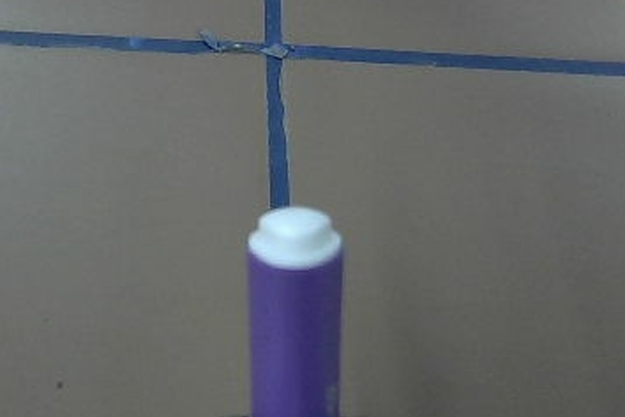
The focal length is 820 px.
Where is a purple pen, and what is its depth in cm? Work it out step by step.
Location: (297, 244)
Edges: (253, 401), (338, 401)
Apparent span = 338 - 253 = 85 px
True span ≈ 1.5 cm
Depth = focal length × true span / apparent span = 820 × 1.5 / 85 = 14.5 cm
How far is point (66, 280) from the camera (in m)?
0.379
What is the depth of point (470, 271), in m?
0.403
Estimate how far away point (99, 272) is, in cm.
38.2
